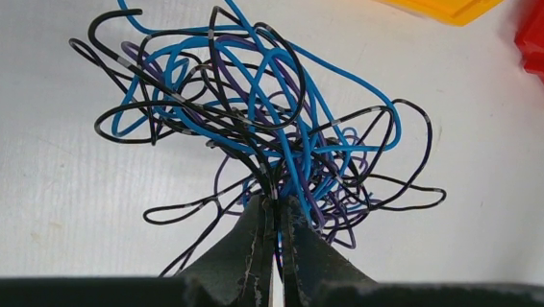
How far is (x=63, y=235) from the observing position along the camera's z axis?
0.748ft

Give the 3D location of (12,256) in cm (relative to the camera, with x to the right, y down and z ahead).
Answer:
(-13.5, 5.4, 21.9)

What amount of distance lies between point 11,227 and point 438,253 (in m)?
0.368

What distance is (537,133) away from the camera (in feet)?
1.414

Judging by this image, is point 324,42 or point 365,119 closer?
point 324,42

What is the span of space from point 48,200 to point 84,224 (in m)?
0.024

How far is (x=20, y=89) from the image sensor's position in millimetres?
195

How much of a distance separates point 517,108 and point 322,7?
0.255 metres

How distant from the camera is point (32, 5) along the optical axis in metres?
0.186

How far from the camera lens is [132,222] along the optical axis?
244 mm

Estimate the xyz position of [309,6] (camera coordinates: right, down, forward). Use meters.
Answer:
(0.023, -0.089, 0.252)

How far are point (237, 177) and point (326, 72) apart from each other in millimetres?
90

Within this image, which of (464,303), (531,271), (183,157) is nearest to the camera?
(464,303)

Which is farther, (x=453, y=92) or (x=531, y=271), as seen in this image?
(x=531, y=271)

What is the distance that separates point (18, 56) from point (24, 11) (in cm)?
2.0

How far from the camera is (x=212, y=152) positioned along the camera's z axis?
0.254 meters

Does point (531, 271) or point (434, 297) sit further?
point (531, 271)

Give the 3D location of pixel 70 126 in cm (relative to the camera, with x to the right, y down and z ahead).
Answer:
(-10.1, -1.4, 21.1)

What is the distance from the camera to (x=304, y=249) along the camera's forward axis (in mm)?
93

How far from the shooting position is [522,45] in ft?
1.156

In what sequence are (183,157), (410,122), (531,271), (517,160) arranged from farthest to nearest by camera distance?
(531,271)
(517,160)
(410,122)
(183,157)

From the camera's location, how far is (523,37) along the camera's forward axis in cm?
34.6

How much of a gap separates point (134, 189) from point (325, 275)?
182 mm
